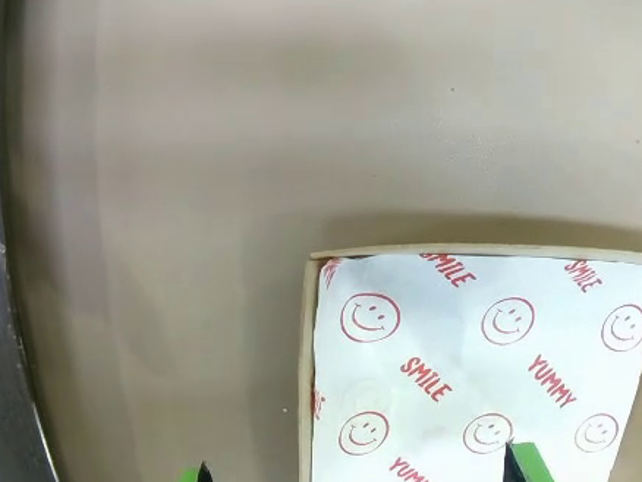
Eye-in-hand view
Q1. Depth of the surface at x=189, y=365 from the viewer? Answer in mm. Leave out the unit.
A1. 170

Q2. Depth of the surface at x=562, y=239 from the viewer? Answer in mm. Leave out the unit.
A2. 159

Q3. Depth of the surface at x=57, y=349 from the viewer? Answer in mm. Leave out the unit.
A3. 170

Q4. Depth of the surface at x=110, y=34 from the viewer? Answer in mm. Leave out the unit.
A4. 144

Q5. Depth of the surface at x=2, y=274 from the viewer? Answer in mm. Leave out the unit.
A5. 159

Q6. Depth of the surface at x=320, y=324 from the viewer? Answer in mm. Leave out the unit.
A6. 165

